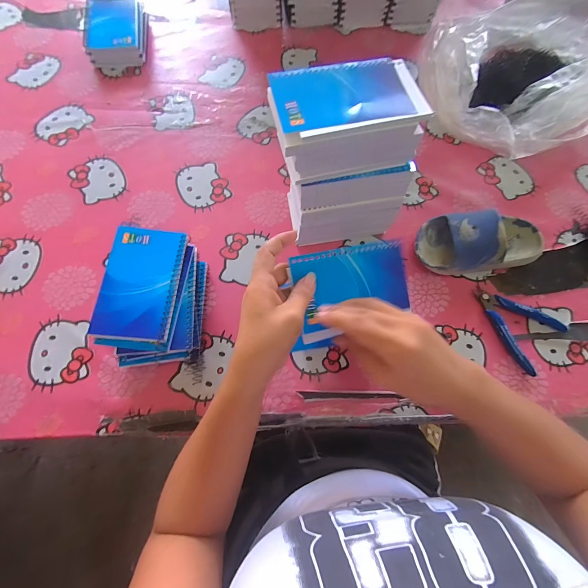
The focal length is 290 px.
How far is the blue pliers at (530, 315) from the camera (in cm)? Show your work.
Edge pixels: (477, 289), (536, 376)
Physical span across the line of sight ≈ 13.8 cm
Apparent span = √((536 − 477)² + (376 − 289)²) = 105 px
Distance = focal length × physical span ÷ apparent span = 290 × 13.8 ÷ 105 = 38.1 cm
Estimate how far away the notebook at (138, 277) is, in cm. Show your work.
Edge pixels: (150, 229), (126, 341)
Physical span across the line of sight ≈ 13.0 cm
Apparent span = √((150 − 126)² + (341 − 229)²) = 115 px
Distance = focal length × physical span ÷ apparent span = 290 × 13.0 ÷ 115 = 32.8 cm
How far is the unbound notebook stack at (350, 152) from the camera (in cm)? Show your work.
Edge pixels: (350, 62), (350, 240)
Physical span across the line of sight ≈ 21.9 cm
Apparent span = 240 − 62 = 178 px
Distance = focal length × physical span ÷ apparent span = 290 × 21.9 ÷ 178 = 35.7 cm
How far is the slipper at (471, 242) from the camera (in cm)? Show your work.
Edge pixels: (414, 249), (541, 234)
Physical span across the line of sight ≈ 17.3 cm
Apparent span = √((541 − 414)² + (249 − 234)²) = 128 px
Distance = focal length × physical span ÷ apparent span = 290 × 17.3 ÷ 128 = 39.2 cm
